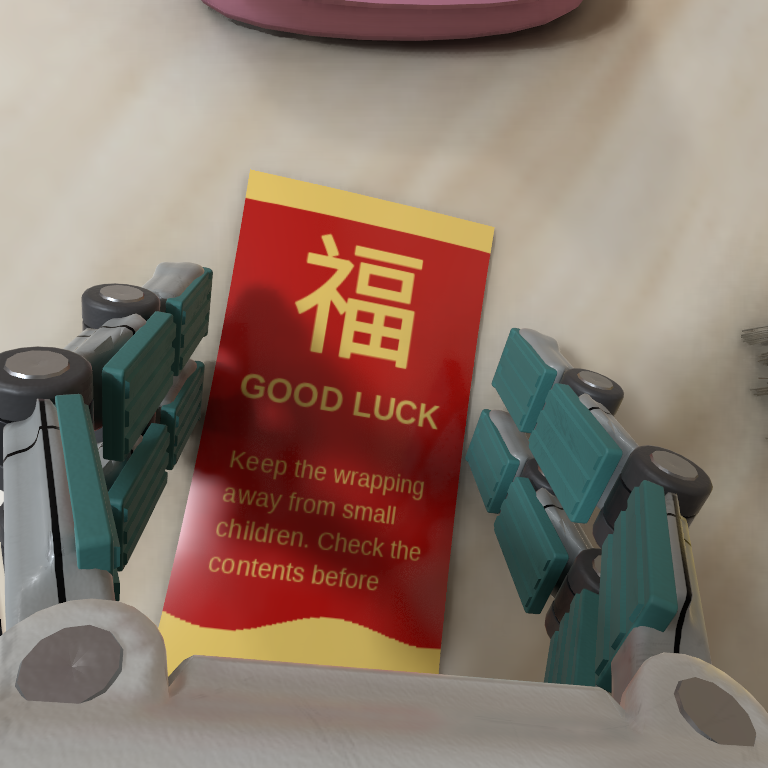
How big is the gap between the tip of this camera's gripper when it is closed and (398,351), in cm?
3.2

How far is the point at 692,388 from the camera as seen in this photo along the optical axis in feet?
0.654

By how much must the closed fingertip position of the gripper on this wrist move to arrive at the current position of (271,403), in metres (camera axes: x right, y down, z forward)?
(-0.026, 0.002, 0.016)

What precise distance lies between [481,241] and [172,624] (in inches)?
6.08

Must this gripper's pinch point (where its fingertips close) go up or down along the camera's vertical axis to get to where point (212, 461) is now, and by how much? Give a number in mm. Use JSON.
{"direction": "down", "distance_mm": 20}

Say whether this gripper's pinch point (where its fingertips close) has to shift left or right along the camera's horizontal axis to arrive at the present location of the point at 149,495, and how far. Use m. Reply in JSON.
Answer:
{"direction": "left", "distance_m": 0.043}

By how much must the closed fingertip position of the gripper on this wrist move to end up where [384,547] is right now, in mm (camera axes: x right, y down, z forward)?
(9, 47, 17)

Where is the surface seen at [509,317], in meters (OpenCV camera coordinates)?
(0.044, -0.023, 0.189)

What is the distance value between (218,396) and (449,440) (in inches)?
2.90

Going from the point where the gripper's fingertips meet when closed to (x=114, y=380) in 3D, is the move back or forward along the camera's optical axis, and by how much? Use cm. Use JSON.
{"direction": "back", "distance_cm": 5.9}

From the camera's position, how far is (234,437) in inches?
6.38

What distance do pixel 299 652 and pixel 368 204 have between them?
0.465 feet

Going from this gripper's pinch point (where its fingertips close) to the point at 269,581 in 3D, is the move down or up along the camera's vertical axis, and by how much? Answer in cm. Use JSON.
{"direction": "down", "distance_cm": 5.4}

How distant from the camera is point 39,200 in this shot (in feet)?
0.540

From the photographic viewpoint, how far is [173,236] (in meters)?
0.171

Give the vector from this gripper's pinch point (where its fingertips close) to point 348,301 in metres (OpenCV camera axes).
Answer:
(-0.003, -0.030, 0.025)

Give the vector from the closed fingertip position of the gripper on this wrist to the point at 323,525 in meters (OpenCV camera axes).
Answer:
(-0.010, 0.039, 0.014)

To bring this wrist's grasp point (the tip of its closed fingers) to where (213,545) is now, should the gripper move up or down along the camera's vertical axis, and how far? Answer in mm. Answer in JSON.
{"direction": "down", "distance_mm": 43}

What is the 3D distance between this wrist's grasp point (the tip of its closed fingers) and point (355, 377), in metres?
0.023

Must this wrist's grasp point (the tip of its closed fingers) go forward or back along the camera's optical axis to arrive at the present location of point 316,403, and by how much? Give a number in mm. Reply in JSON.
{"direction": "forward", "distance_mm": 19}
